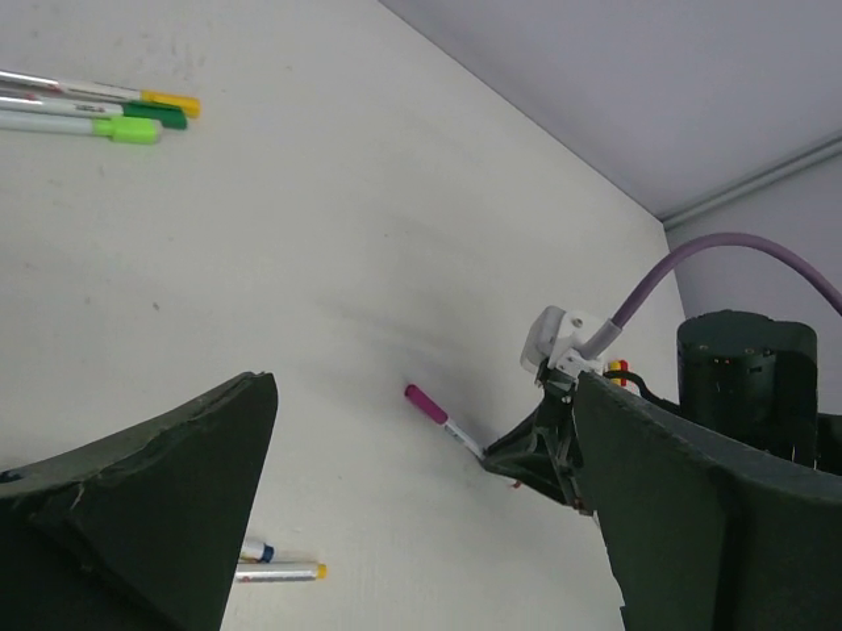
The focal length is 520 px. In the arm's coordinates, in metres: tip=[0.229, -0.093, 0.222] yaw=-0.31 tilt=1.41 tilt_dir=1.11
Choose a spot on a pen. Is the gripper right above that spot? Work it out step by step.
Pen: pixel (62, 86)
Where the gripper would land: (181, 477)
Gap right in the picture ≈ -0.121 m
Gap up in the picture ≈ 0.212 m
Picture right, in the arm's axes = (cos(yaw), sin(yaw)) = (cos(-0.31), sin(-0.31)) = (0.952, -0.305)
Picture up, in the arm's axes = (-sin(yaw), cos(yaw)) = (0.305, 0.952)
Move = gap right * picture right + gap up * picture up = -0.121 * (0.952, -0.305) + 0.212 * (0.305, 0.952) = (-0.051, 0.239) m
New position = tip + move = (0.229, -0.093) + (-0.051, 0.239) = (0.178, 0.146) m
Length of the move = sqrt((-0.051)^2 + 0.239^2) = 0.244 m
Lined up (within 0.02 m)? 0.244 >= 0.02, so no
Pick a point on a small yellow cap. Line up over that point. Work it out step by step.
Small yellow cap: pixel (188, 104)
Where the gripper would land: (181, 477)
Gap right in the picture ≈ -0.055 m
Gap up in the picture ≈ 0.243 m
Picture right, in the arm's axes = (cos(yaw), sin(yaw)) = (cos(-0.31), sin(-0.31)) = (0.952, -0.305)
Picture up, in the arm's axes = (-sin(yaw), cos(yaw)) = (0.305, 0.952)
Move = gap right * picture right + gap up * picture up = -0.055 * (0.952, -0.305) + 0.243 * (0.305, 0.952) = (0.022, 0.248) m
New position = tip + move = (0.229, -0.093) + (0.022, 0.248) = (0.251, 0.155) m
Length of the move = sqrt(0.022^2 + 0.248^2) = 0.249 m
Lined up before the move (within 0.02 m)? 0.249 >= 0.02, so no
